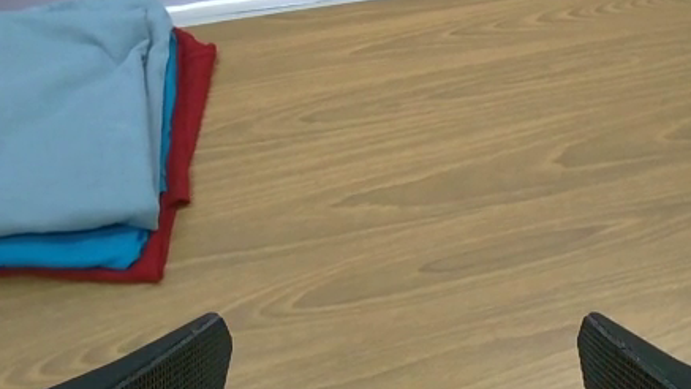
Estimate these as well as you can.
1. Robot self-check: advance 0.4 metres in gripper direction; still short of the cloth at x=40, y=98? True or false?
False
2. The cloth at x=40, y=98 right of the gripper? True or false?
False
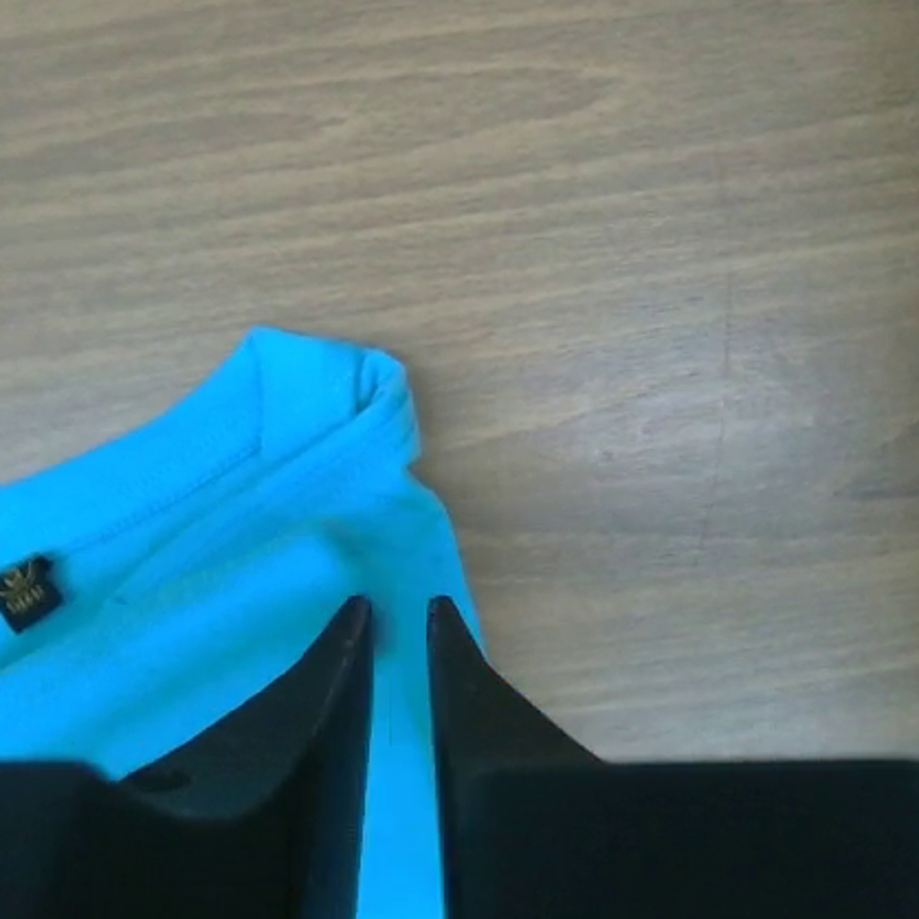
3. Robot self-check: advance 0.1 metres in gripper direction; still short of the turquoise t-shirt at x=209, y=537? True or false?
False
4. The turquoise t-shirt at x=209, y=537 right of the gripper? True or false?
False
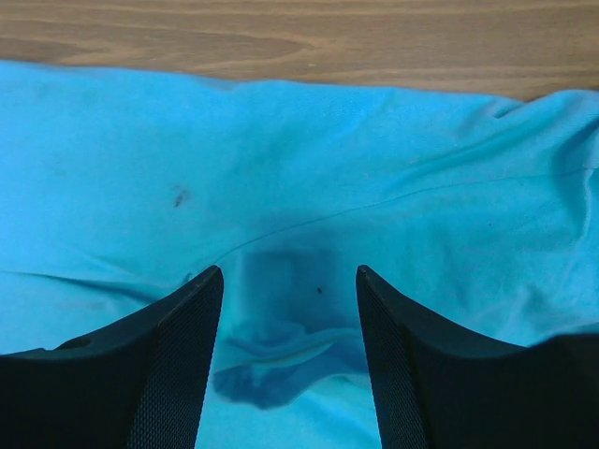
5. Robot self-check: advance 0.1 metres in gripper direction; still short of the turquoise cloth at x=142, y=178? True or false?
False
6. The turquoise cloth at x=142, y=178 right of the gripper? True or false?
False
